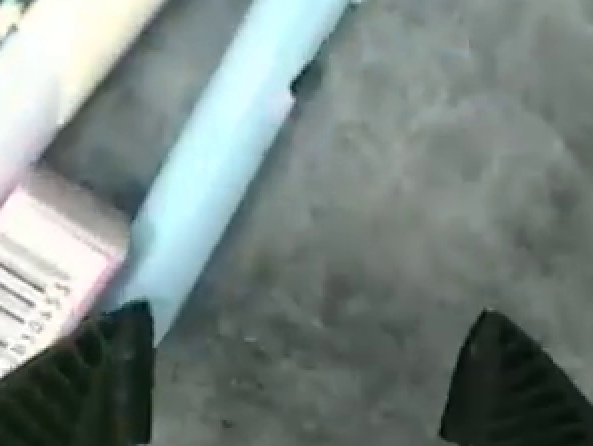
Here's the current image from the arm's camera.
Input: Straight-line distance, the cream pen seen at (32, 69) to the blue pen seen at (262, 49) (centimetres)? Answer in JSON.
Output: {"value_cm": 2.8}
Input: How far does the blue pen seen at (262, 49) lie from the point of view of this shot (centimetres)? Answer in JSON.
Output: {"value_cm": 11.0}
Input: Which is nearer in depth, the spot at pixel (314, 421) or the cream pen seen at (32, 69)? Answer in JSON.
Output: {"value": "cream pen seen at (32, 69)"}
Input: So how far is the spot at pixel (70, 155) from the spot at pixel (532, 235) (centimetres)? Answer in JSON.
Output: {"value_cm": 6.5}
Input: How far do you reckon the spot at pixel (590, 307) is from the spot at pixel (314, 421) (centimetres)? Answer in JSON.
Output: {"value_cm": 4.3}
